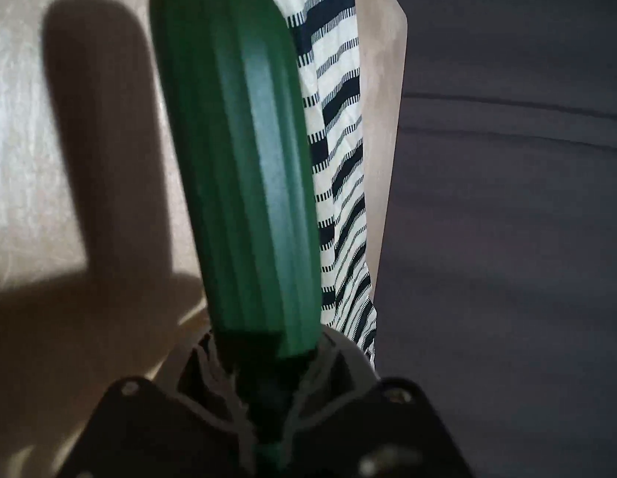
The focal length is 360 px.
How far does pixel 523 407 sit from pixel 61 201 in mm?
1317

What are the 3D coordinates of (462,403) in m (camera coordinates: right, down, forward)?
(0.492, 0.522, 1.131)

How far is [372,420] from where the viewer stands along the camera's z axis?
0.074 m

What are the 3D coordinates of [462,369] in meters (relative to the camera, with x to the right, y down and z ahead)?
(0.474, 0.399, 1.102)

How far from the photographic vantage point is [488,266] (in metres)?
0.986

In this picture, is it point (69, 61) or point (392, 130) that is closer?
point (69, 61)

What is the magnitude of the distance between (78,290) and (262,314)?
0.048 metres

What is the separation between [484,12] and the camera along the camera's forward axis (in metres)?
0.795

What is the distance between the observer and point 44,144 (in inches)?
2.70

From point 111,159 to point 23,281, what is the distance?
0.119ft

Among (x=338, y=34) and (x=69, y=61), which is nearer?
(x=69, y=61)

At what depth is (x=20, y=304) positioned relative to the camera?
7.1cm

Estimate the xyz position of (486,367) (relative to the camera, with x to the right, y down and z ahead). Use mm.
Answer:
(535, 386, 1071)

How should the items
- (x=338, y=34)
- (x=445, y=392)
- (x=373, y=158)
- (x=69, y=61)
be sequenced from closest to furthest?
1. (x=69, y=61)
2. (x=338, y=34)
3. (x=373, y=158)
4. (x=445, y=392)

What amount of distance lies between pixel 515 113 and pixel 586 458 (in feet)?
3.532

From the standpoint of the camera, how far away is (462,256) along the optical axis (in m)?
1.008

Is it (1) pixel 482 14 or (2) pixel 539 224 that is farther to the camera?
(2) pixel 539 224

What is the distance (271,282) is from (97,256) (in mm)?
48

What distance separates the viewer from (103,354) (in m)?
0.096

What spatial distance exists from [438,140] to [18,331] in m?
0.994

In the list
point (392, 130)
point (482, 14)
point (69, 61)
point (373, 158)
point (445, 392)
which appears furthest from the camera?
point (445, 392)

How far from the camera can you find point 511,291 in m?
0.981

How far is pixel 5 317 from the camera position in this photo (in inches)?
2.68
